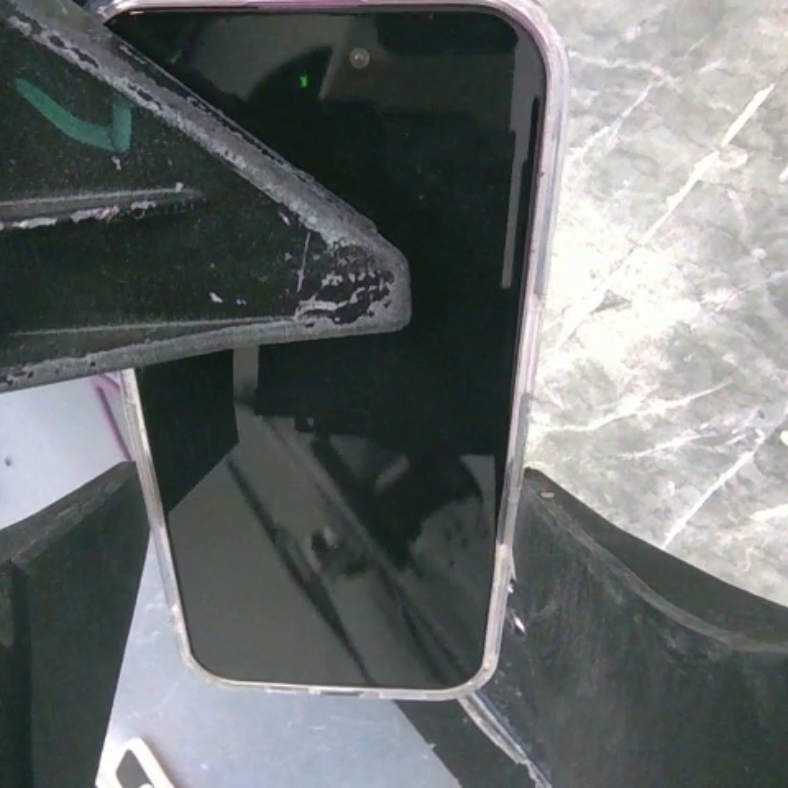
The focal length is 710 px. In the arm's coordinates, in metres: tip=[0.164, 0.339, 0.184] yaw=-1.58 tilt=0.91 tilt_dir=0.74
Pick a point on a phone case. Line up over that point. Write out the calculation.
Phone case: at (555, 110)
Spot straight below the gripper: (330, 480)
Error right in the image ≈ 0.046 m
Error up in the image ≈ 0.069 m
Image right, in the arm's axes = (cos(yaw), sin(yaw)) = (cos(-1.58), sin(-1.58)) = (-0.009, -1.000)
Image up, in the arm's axes = (-sin(yaw), cos(yaw)) = (1.000, -0.009)
Move = error right × image right + error up × image up = 0.046 × (-0.009, -1.000) + 0.069 × (1.000, -0.009) = (0.069, -0.047) m
New position = tip + move = (0.164, 0.339) + (0.069, -0.047) = (0.233, 0.292) m
Length of the move = √(0.069² + (-0.047)²) = 0.083 m
Already lined up (within 0.02 m)? 0.083 ≥ 0.02, so no
